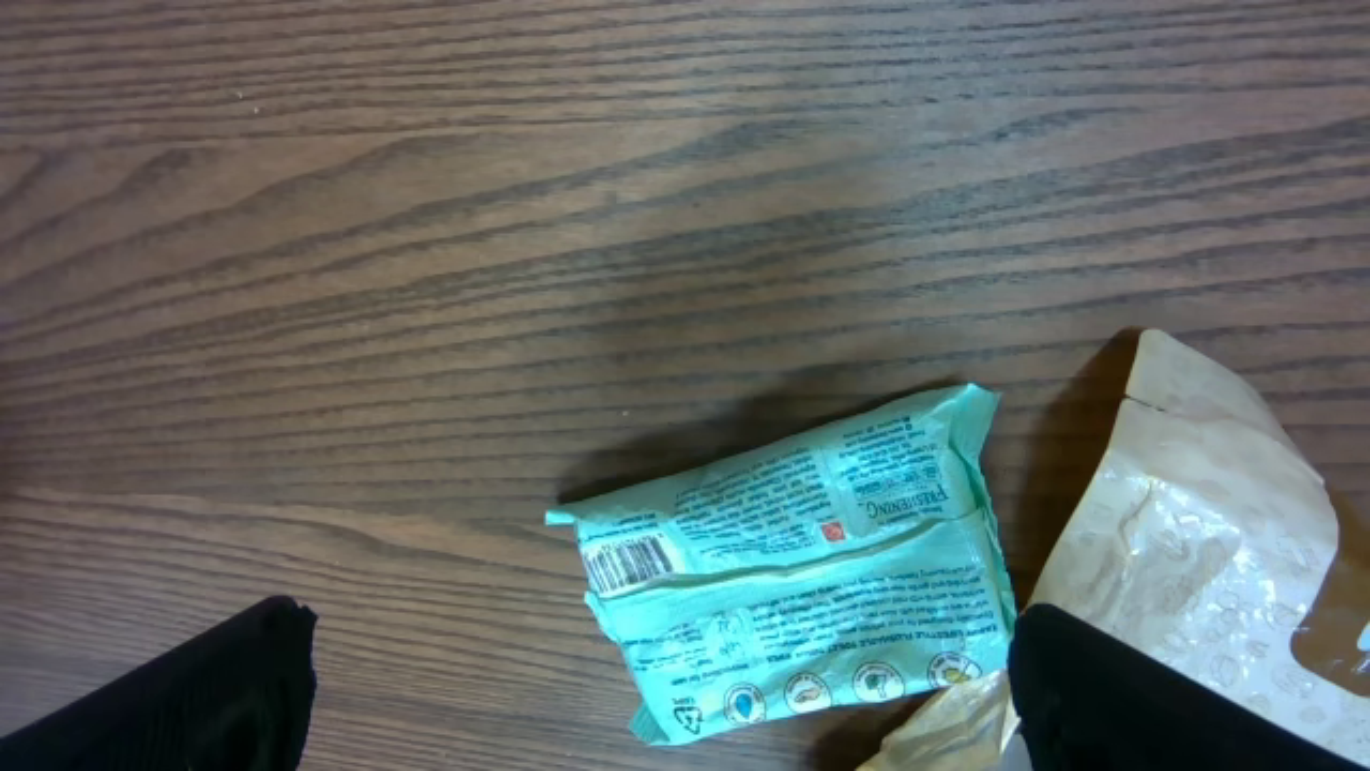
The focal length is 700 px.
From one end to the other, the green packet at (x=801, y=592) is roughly 4.3 in.
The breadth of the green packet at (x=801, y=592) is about 2.8 in.
